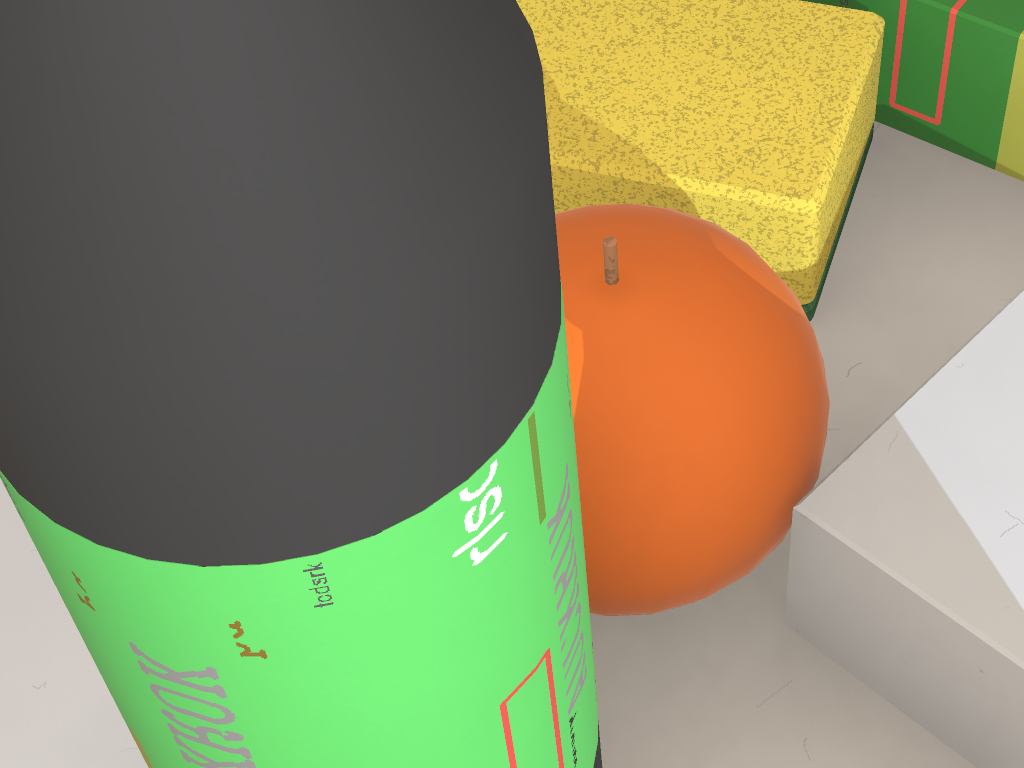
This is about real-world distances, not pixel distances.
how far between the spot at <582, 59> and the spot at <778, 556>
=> 127 mm
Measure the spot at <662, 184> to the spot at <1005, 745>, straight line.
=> 141 mm
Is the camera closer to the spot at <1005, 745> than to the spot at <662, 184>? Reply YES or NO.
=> YES
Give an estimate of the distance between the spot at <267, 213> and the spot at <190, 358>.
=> 17 mm
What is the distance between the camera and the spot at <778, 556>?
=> 377 mm
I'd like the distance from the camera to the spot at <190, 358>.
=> 176 mm
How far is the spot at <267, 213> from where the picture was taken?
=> 171 mm
